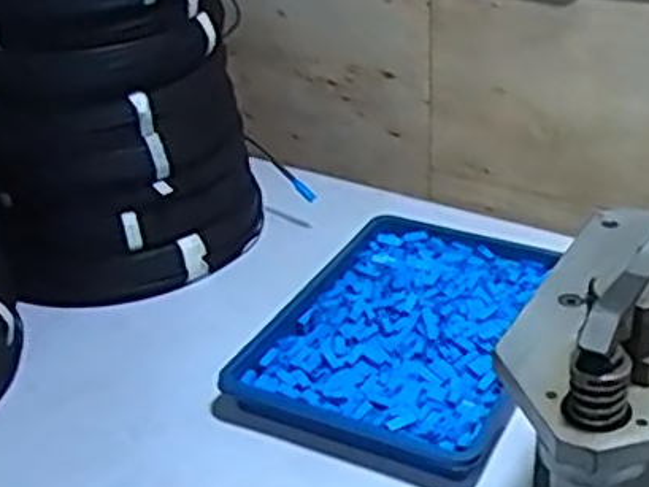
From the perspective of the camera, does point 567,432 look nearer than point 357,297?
Yes

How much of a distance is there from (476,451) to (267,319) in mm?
239

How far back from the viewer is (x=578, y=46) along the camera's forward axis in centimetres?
102.4

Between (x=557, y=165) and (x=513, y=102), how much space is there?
0.307ft

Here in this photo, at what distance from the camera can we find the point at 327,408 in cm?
78.2

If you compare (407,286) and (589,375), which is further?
(407,286)

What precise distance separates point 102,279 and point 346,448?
1.063 ft

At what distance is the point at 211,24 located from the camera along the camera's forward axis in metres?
0.945

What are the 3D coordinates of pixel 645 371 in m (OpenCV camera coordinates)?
(0.165, 0.066, 0.467)

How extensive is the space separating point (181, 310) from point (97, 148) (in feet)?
0.588

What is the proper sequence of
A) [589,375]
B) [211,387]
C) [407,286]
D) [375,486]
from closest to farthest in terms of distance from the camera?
[589,375]
[375,486]
[211,387]
[407,286]

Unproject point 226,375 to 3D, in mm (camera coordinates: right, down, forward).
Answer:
(-82, 111, 797)

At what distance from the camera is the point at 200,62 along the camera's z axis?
0.893 m

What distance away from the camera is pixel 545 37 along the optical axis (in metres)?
1.038

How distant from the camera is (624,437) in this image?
44.5 centimetres

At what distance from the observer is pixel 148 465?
759mm

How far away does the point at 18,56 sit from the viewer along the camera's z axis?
0.810 meters

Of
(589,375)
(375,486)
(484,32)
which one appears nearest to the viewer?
(589,375)

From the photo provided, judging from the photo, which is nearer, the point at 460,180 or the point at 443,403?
the point at 443,403

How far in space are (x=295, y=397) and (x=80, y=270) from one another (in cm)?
26.9

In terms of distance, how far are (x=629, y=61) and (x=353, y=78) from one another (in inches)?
14.25

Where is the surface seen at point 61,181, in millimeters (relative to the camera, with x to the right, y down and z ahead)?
(-242, -57, 891)

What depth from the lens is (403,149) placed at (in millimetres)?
1249
